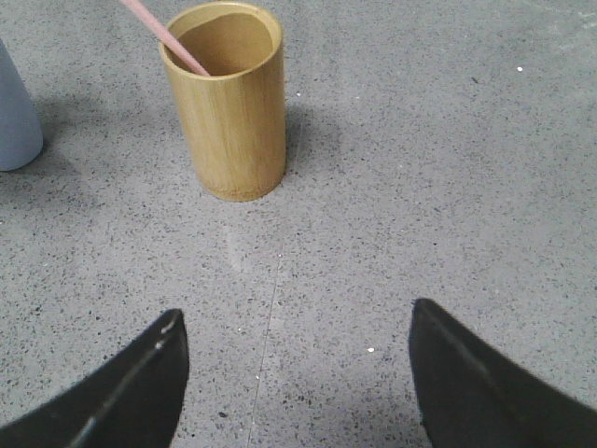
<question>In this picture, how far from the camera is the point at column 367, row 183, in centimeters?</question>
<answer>Approximately 39.6 cm</answer>
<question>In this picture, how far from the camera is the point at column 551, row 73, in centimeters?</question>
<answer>Approximately 47.7 cm</answer>
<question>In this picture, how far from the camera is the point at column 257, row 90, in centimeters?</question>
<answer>Approximately 29.5 cm</answer>
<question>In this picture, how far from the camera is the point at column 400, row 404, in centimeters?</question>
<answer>Approximately 29.5 cm</answer>
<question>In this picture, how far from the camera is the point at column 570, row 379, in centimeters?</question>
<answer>Approximately 30.5 cm</answer>
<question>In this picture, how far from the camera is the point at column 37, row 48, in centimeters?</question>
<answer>Approximately 49.4 cm</answer>
